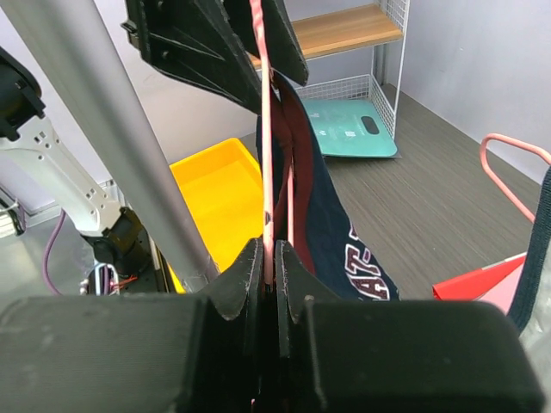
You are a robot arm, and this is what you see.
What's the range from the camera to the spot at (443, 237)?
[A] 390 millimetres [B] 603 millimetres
B
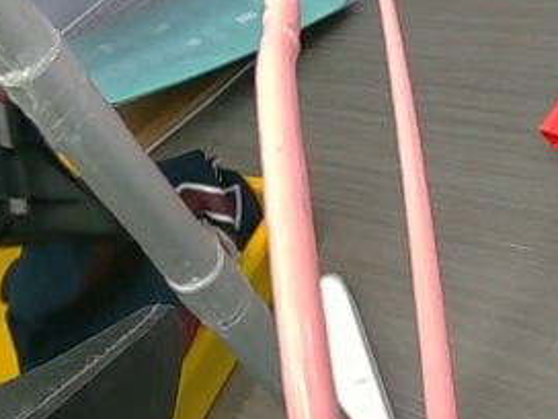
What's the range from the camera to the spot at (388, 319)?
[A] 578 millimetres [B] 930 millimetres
A
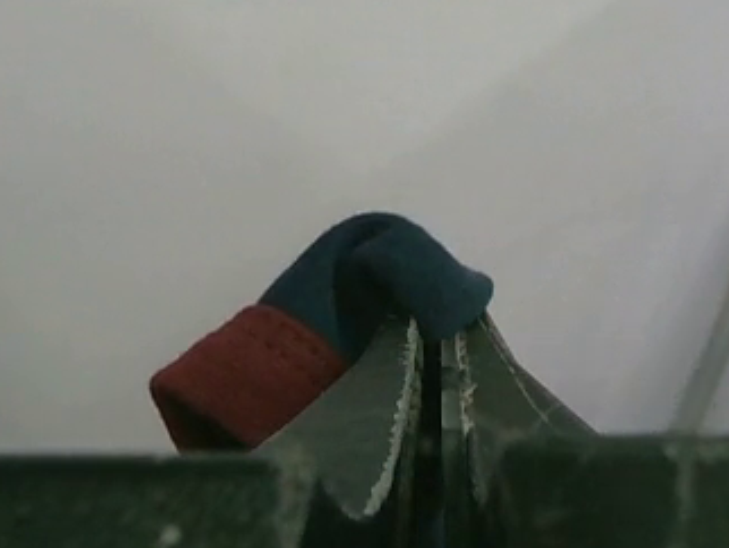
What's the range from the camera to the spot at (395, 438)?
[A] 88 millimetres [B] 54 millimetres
A
